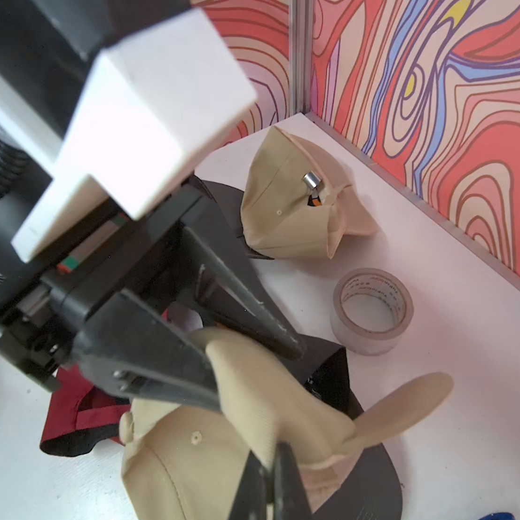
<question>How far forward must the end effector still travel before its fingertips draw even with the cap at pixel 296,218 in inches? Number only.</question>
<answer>13.7</answer>
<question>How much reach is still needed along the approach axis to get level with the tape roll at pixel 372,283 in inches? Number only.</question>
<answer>12.9</answer>
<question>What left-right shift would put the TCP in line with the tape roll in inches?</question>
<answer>right: 5.2</answer>
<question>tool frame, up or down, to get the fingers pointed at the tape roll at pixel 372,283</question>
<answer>down</answer>
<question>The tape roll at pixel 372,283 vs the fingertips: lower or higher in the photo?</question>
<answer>higher</answer>
